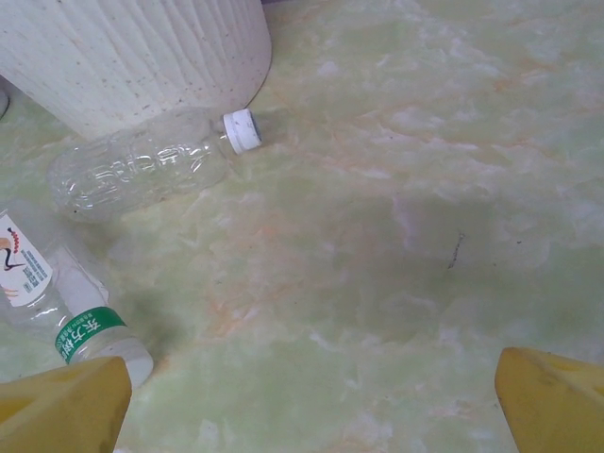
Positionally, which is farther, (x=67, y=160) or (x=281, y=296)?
(x=67, y=160)

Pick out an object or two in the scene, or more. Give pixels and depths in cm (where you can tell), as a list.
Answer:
- green-labelled bottle [57,311]: 22.7 cm
- clear white-capped bottle [141,170]
- bin wall [141,48]: 24.5 cm

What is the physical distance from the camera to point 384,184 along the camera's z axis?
27.6cm

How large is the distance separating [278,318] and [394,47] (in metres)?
0.265

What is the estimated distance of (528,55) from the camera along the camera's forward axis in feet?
0.986

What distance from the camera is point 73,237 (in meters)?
0.279

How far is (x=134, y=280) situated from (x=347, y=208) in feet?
0.576

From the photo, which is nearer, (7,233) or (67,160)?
(7,233)

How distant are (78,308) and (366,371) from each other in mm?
185

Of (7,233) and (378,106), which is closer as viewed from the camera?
(7,233)

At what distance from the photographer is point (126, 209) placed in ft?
1.013

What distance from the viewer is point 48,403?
6.8 centimetres

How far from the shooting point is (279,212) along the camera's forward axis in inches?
11.24

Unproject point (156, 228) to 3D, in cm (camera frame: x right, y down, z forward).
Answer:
(-12.4, 0.1, 30.5)

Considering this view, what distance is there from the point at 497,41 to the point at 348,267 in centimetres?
24.1

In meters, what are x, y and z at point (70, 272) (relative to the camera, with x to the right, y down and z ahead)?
(-0.154, 0.030, 0.240)

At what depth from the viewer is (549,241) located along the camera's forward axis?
0.760ft

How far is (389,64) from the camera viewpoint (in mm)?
329
